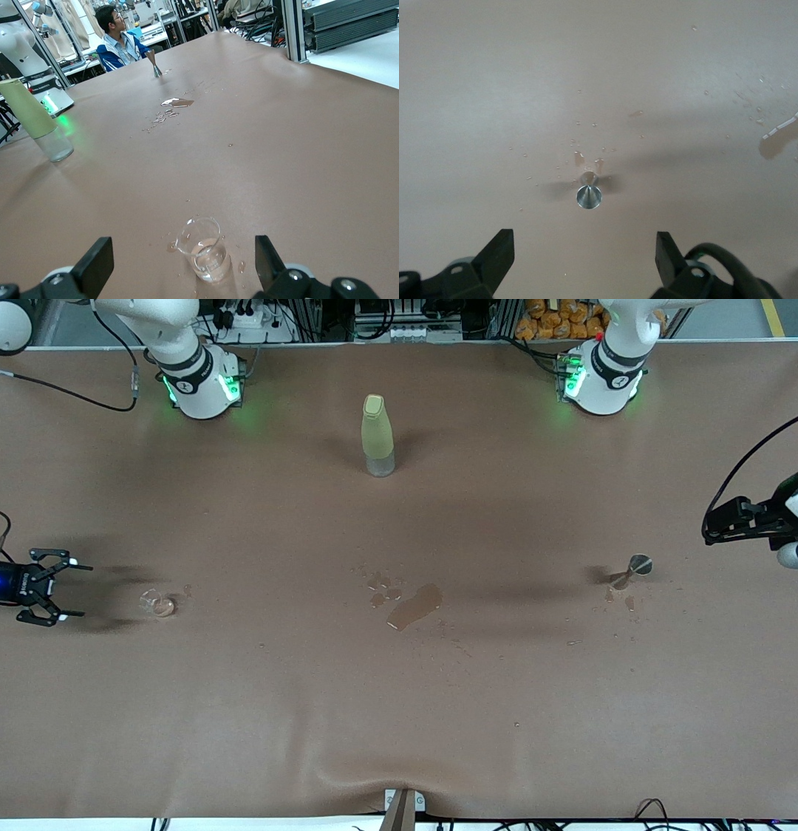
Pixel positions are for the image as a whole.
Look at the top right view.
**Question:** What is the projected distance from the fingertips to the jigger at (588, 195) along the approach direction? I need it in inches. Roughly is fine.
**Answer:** Approximately 12 inches.

